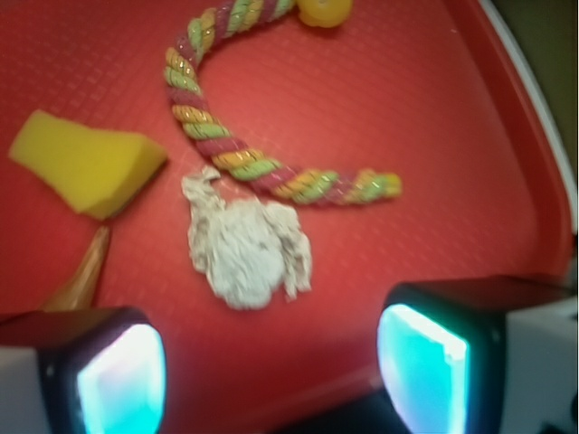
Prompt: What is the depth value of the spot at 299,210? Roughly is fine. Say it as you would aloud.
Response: Sixteen centimetres.

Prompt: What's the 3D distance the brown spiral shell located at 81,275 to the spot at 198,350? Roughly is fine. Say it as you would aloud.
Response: Seven centimetres.

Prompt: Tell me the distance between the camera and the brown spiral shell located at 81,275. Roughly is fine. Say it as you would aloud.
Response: Fourteen centimetres.

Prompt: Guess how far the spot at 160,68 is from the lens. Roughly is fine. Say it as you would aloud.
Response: Sixteen centimetres.

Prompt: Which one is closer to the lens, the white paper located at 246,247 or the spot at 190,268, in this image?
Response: The white paper located at 246,247.

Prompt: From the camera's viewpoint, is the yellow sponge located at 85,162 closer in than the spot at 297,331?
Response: Yep.

